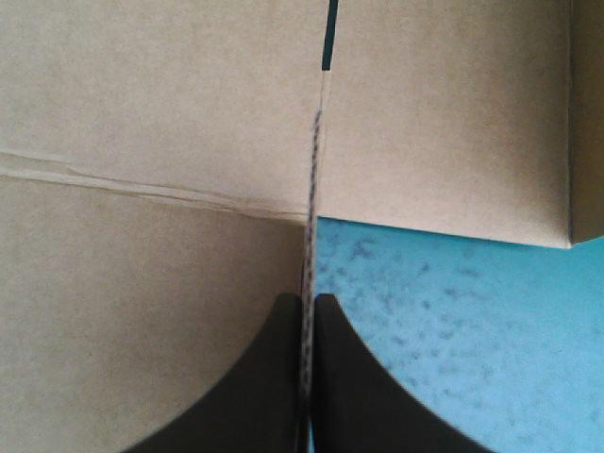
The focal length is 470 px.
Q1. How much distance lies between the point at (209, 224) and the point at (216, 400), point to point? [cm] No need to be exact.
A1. 11 centimetres

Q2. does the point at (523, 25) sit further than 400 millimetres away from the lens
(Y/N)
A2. N

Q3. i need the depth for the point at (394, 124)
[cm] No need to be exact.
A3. 20 centimetres

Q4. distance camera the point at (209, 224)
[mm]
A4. 179 millimetres

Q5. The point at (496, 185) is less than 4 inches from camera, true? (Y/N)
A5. N

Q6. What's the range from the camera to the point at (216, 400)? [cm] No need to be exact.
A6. 7 centimetres

